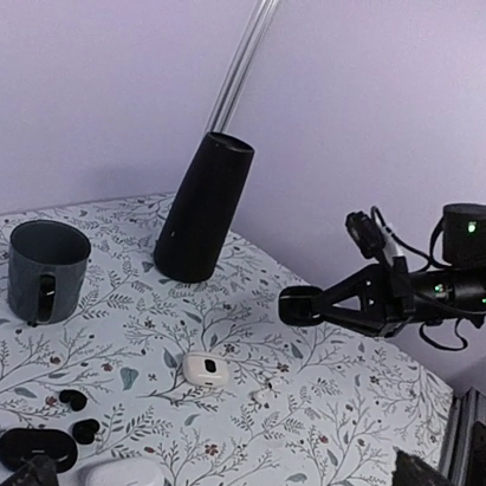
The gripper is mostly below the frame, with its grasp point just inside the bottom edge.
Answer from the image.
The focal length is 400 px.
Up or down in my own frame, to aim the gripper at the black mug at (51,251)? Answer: You'd move down.
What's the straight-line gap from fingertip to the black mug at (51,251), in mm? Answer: Looks like 410 mm.
